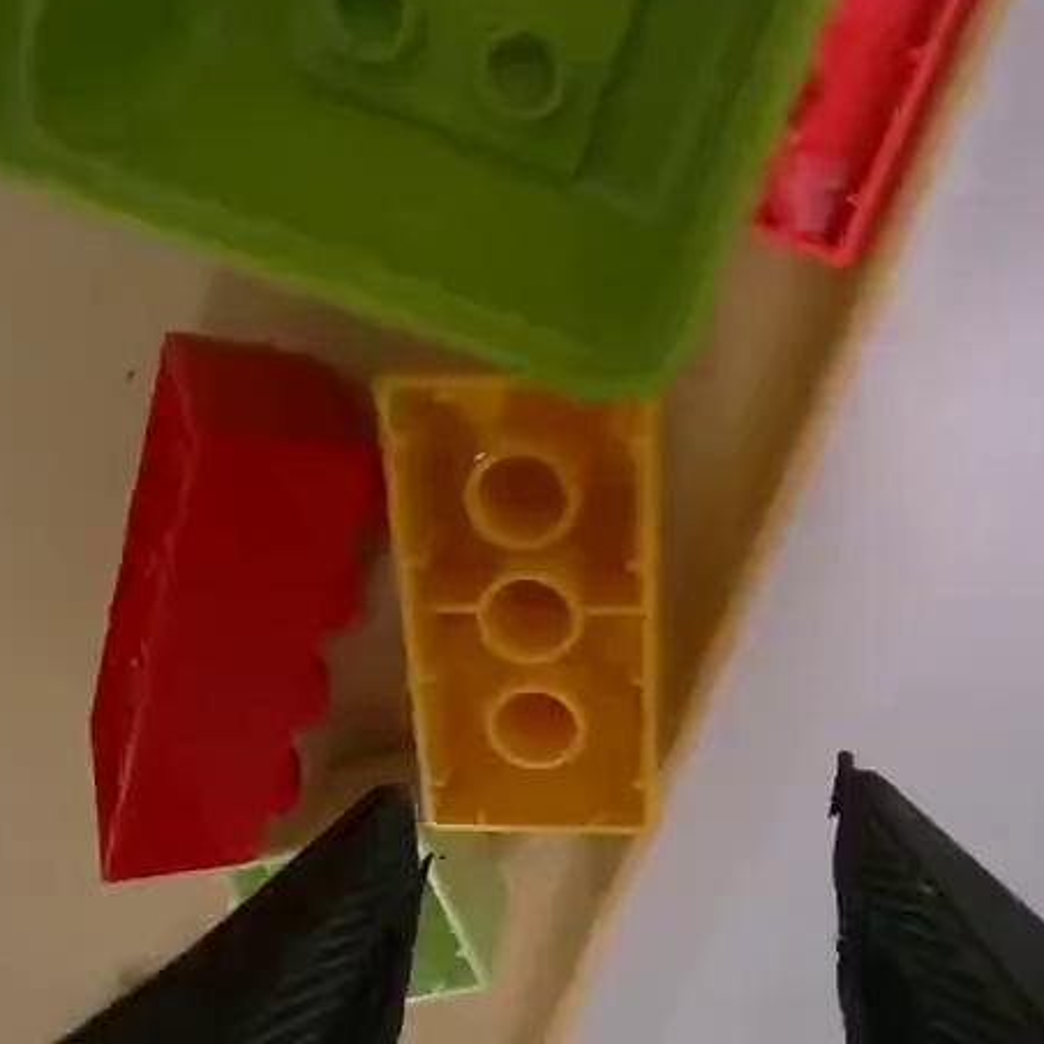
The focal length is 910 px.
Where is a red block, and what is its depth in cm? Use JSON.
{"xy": [222, 606], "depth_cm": 10.9}
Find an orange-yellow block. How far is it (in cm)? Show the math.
Position in the image: (530, 733)
Opposite edges: (403, 606), (659, 603)
Span in pixels = √((659 − 403)² + (606 − 603)²) = 256 px
Physical span ≈ 3.2 cm
Distance from the camera = focal length × physical span / span in pixels = 910 × 3.2 / 256 = 11.4 cm
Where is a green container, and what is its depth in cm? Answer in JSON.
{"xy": [398, 192], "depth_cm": 8.6}
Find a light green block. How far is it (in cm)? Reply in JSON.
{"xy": [460, 918], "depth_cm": 13.1}
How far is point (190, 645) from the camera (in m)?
0.108
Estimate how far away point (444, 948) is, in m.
0.135
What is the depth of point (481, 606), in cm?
11.4
